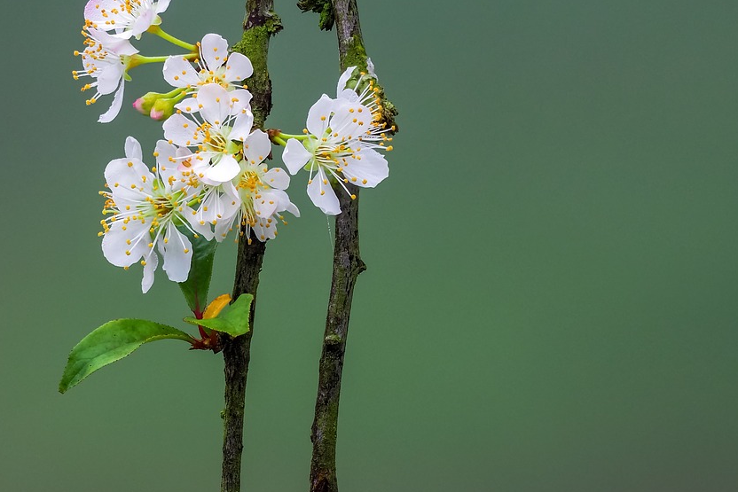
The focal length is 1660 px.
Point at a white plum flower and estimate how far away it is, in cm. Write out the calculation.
Pixel: (145, 219)
Endpoints: (126, 138), (173, 281)
Apparent size = √((173 − 126)² + (281 − 138)²) = 151 px
True size ≈ 2.5 cm
Depth = focal length × true size / apparent size = 1660 × 2.5 / 151 = 27.5 cm
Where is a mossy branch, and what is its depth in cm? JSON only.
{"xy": [231, 476], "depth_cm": 27.5}
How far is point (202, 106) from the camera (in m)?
0.269
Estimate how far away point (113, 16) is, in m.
0.287
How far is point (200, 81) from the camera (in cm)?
27.5
